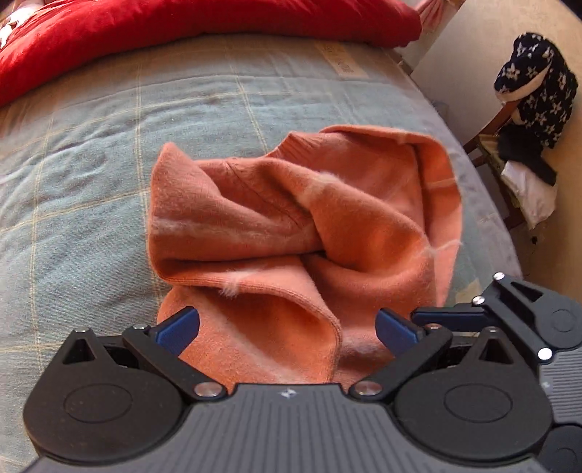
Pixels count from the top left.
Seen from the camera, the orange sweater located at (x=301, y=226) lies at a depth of 203 mm.
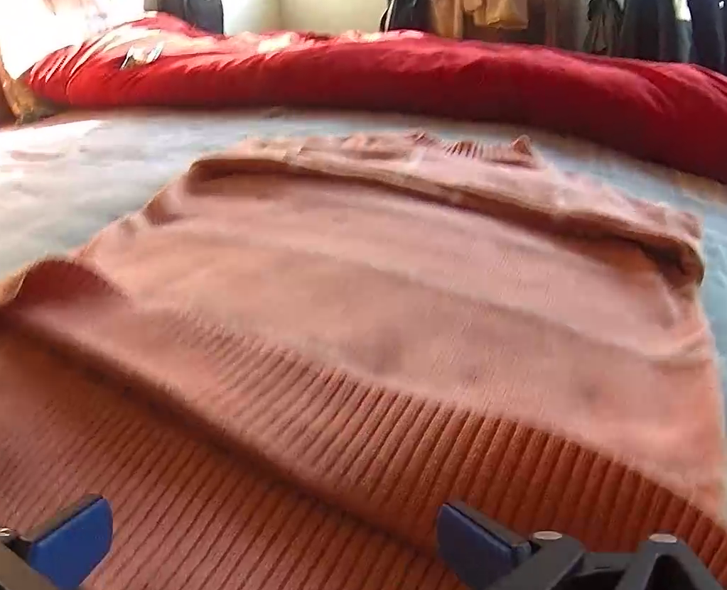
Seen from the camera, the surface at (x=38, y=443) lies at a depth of 209 mm.
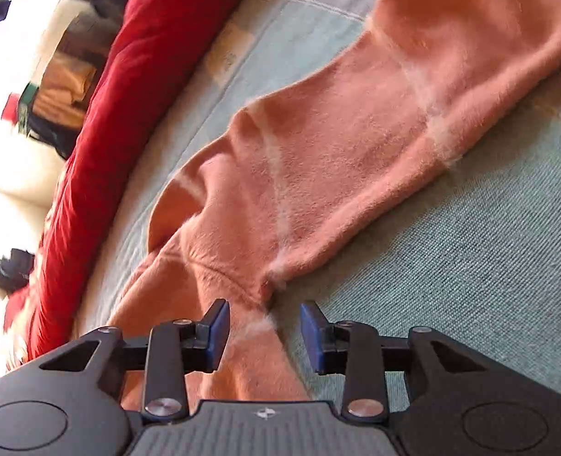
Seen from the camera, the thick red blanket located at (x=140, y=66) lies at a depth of 382 mm.
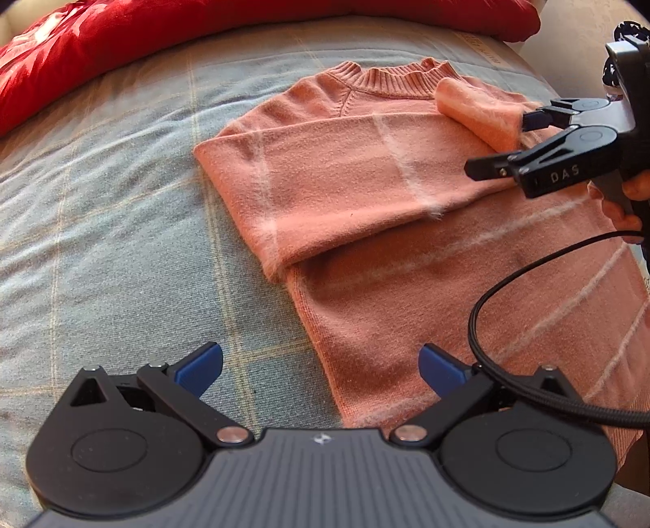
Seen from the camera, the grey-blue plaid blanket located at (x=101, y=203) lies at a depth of 221 mm.
